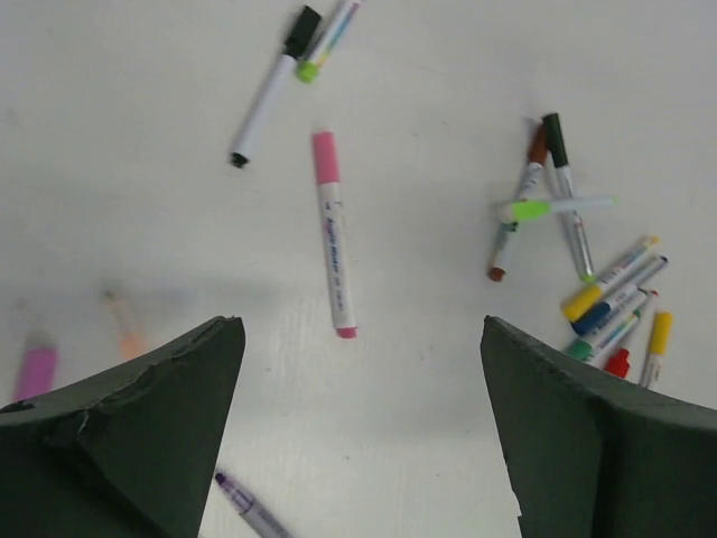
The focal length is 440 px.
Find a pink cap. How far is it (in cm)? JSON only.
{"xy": [325, 150], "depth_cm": 25.7}
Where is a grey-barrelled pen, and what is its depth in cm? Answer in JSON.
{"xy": [556, 145], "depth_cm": 33.2}
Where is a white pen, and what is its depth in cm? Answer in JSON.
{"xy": [305, 27], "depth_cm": 25.2}
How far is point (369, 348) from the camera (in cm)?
27.5
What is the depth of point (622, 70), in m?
0.406
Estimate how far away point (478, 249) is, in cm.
31.8
